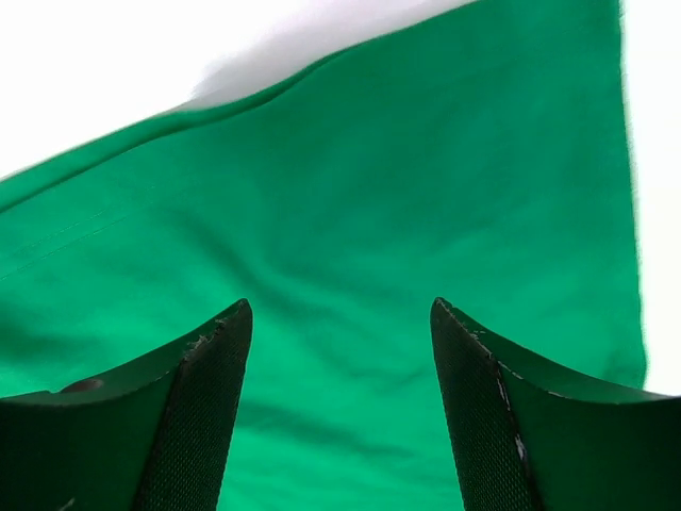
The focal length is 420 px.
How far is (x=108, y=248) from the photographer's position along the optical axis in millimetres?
152

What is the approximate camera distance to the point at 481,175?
0.16 metres

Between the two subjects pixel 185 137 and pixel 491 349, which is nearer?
pixel 491 349

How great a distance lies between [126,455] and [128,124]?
107 mm

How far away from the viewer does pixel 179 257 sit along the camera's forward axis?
15.7 centimetres

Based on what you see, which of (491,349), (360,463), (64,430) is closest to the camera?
(64,430)

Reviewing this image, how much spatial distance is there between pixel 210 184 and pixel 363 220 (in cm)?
5.7

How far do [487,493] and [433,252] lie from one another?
0.310 feet

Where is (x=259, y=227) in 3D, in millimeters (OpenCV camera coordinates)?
(-32, -12, 155)

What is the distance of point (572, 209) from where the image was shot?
0.17 meters

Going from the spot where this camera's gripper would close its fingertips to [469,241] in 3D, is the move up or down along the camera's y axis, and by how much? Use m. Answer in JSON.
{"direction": "up", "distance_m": 0.025}

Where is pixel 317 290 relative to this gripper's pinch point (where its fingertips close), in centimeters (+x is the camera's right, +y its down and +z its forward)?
(-0.9, -0.5, 2.2)

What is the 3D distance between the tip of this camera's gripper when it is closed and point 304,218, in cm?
3.6

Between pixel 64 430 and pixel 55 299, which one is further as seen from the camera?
pixel 55 299

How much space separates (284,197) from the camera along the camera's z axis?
0.15 meters

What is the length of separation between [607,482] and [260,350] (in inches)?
5.77

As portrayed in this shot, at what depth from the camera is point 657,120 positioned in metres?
0.15

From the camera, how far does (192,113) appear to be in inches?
5.29

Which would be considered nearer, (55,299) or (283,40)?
(283,40)

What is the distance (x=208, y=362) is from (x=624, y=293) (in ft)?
0.61

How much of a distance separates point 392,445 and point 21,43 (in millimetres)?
228

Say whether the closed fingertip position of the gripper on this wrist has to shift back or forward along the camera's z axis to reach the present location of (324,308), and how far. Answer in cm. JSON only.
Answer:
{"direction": "forward", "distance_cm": 2.7}

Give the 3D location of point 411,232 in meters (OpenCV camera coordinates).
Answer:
(0.026, -0.010, 0.164)

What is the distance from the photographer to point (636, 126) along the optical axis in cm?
15.3

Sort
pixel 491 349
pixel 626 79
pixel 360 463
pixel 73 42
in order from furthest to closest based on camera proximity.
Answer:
1. pixel 360 463
2. pixel 626 79
3. pixel 73 42
4. pixel 491 349

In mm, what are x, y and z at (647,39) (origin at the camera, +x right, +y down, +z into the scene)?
(102, -74, 139)

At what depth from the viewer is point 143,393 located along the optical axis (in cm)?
7.2
